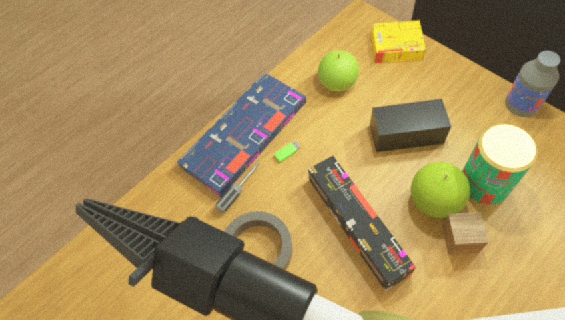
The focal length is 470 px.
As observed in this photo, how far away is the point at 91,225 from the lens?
41.9 cm

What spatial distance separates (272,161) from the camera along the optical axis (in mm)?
761

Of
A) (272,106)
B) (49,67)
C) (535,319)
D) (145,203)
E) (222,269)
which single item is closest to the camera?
(535,319)

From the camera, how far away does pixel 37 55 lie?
5.856 ft

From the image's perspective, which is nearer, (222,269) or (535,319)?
(535,319)

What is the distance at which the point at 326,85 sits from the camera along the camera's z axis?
0.797m

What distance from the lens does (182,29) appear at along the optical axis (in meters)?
1.792

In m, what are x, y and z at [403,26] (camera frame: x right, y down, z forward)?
(0.219, -0.242, 0.848)

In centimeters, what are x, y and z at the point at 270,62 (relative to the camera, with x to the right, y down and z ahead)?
(-4.4, -34.9, 167.3)

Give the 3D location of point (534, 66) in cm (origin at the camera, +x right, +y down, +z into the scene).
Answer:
(37.5, -13.9, 69.7)

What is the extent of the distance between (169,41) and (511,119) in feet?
4.388

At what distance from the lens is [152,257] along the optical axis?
393 mm

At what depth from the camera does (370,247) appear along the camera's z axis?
25.04 inches

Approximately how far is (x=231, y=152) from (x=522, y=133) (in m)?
0.421

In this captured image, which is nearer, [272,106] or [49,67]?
[272,106]

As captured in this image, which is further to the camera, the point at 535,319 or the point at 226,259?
the point at 226,259

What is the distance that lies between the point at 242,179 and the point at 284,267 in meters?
0.157

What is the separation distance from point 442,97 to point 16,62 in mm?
1630

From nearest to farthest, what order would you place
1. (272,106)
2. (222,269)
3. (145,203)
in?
(222,269)
(145,203)
(272,106)

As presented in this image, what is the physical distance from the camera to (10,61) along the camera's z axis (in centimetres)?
178.0

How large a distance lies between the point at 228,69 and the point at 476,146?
3.846 feet

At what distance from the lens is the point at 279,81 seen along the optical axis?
0.816m

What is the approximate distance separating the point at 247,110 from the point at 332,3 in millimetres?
1160
